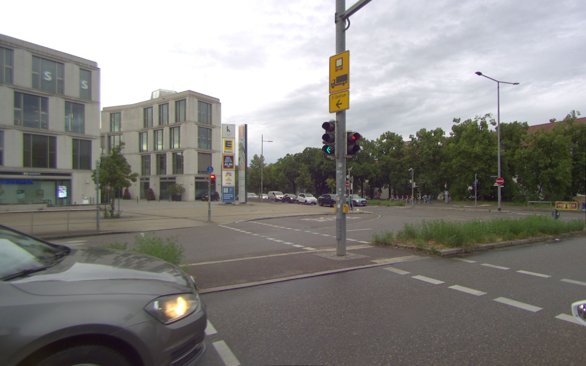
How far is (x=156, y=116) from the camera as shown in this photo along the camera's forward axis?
164ft

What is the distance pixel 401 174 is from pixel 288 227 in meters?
47.1

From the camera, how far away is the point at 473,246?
8288 mm

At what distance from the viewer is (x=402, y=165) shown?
55.6 m

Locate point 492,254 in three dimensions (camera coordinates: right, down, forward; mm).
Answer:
(4964, 1668, 7567)

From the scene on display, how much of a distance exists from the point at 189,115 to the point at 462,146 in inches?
1667

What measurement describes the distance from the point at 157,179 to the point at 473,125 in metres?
51.0

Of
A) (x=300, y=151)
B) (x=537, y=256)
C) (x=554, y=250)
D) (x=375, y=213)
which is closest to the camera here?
(x=537, y=256)

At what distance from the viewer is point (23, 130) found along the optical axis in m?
30.7

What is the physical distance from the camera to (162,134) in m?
49.0

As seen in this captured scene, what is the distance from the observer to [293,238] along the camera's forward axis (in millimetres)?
10459

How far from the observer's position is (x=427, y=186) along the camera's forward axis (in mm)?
51289

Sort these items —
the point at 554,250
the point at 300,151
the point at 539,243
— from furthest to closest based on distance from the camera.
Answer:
the point at 300,151
the point at 539,243
the point at 554,250

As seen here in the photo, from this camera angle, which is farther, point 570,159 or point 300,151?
point 300,151

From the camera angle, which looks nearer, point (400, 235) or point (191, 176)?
point (400, 235)

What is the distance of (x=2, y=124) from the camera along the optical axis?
29.3 meters

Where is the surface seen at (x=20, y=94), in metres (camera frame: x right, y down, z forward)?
(-28.09, -8.97, 30.73)

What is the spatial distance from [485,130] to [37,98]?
5743 cm

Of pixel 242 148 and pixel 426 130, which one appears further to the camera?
pixel 426 130

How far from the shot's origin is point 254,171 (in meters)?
49.8

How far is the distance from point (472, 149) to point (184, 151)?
1699 inches

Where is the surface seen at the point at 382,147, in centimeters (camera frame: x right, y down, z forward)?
(2023, -852, 6997)

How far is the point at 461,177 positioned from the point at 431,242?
145ft
